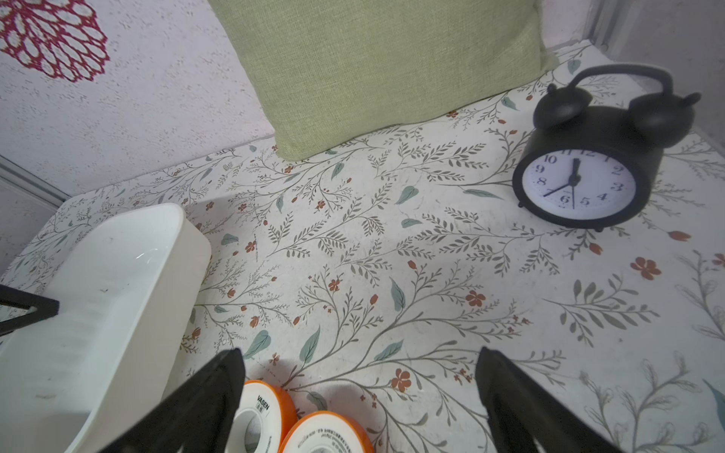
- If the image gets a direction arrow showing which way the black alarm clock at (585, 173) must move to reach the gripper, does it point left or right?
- Left.
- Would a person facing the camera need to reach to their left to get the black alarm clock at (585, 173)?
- Yes.
